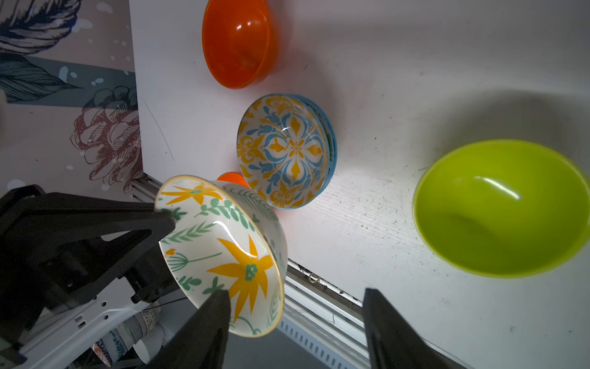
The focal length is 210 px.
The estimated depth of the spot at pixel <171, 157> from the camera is 46 cm.
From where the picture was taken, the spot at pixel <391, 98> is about 23 cm away.
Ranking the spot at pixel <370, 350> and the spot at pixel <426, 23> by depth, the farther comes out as the spot at pixel <426, 23>.
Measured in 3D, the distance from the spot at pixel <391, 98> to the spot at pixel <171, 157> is 45 cm.
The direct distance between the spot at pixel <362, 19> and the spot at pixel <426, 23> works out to 6 cm.
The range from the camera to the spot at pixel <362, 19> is 23 cm.
